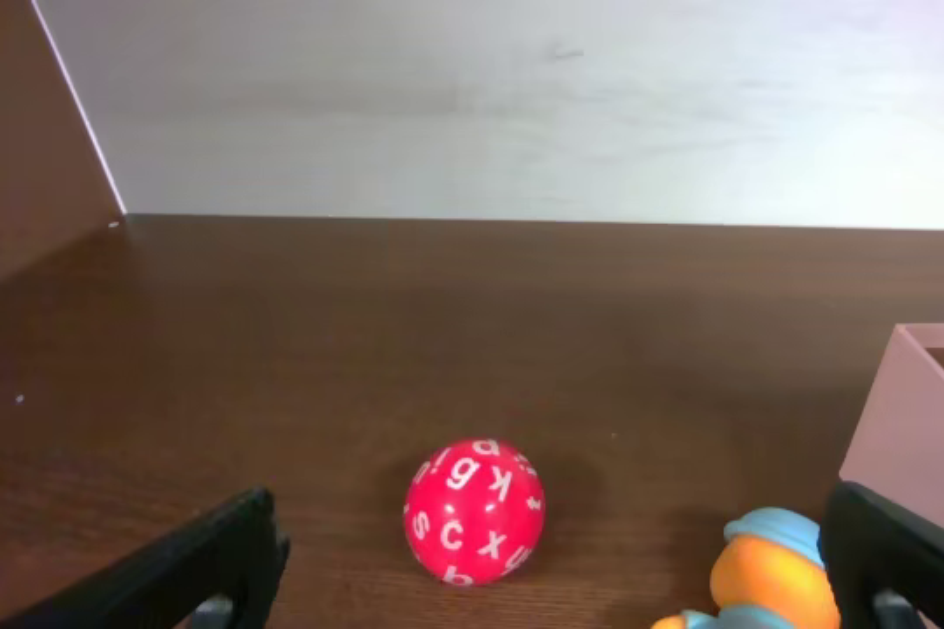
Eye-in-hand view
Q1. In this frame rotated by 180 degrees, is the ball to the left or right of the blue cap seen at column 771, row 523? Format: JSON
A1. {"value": "right"}

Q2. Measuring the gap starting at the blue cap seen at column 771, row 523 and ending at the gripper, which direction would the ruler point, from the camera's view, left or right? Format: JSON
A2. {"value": "left"}

